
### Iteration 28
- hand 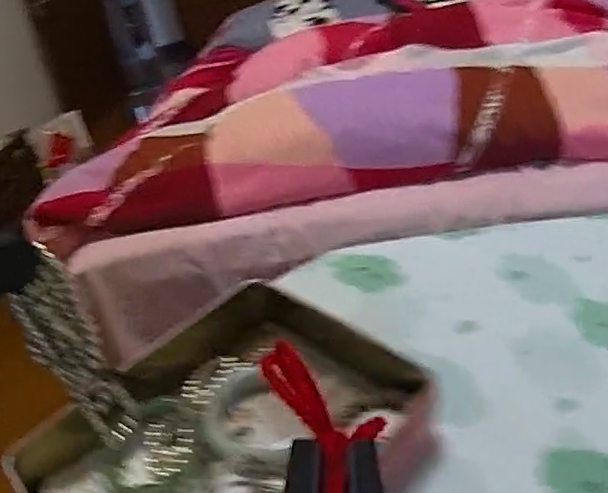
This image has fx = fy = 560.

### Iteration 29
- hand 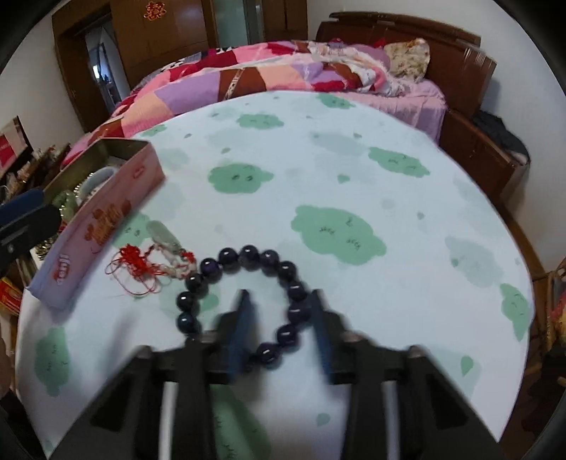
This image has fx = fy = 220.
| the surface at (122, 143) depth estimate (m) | 0.211 |
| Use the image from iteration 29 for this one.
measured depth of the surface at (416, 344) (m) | 0.100 |
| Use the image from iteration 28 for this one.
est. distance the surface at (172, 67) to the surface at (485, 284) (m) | 4.540 |
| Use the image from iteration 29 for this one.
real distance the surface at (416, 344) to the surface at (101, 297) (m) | 0.236 |
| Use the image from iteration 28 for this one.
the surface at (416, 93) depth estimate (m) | 0.856 |
